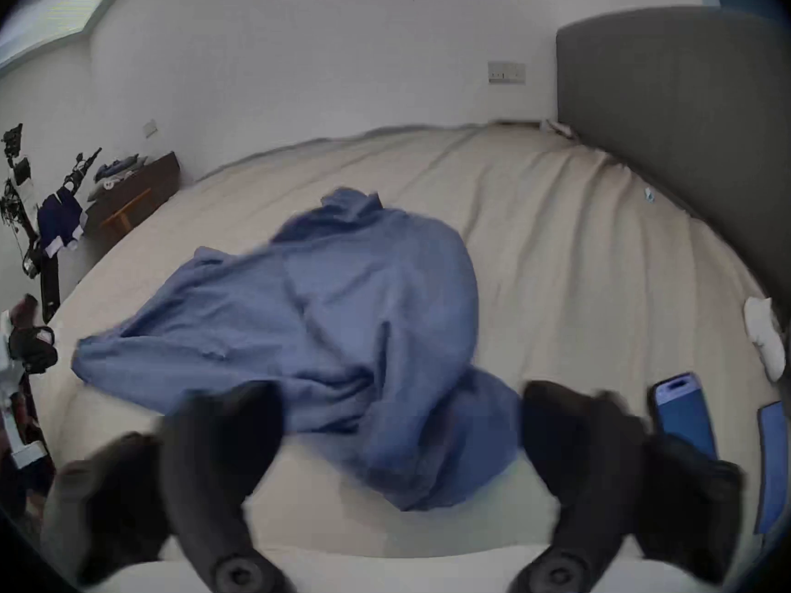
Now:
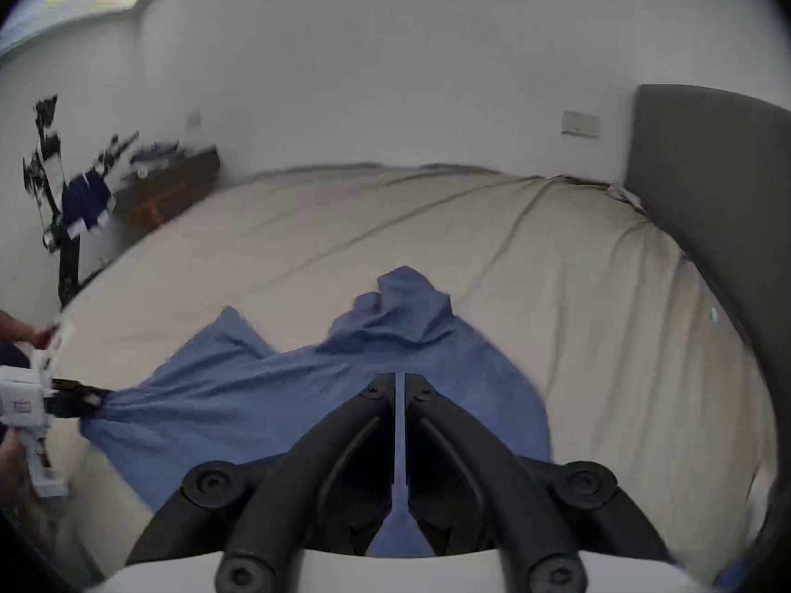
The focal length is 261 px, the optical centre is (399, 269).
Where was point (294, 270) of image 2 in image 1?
[255, 211]
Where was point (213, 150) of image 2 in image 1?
[171, 155]
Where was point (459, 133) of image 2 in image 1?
[395, 98]
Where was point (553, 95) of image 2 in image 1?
[476, 51]
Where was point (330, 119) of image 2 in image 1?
[278, 105]
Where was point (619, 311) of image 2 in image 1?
[537, 189]
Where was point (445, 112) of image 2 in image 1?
[380, 82]
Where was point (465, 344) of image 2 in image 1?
[391, 216]
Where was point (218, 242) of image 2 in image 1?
[188, 217]
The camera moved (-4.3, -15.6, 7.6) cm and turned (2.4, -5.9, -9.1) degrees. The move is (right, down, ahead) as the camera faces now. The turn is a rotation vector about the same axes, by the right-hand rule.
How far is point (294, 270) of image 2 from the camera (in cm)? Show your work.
Match in image 1: (255, 211)
Lens distortion: too large to triangulate
Estimated depth: about 48.6 cm
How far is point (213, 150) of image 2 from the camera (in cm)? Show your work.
Match in image 1: (171, 155)
Lens distortion: too large to triangulate
Estimated depth: about 128.6 cm
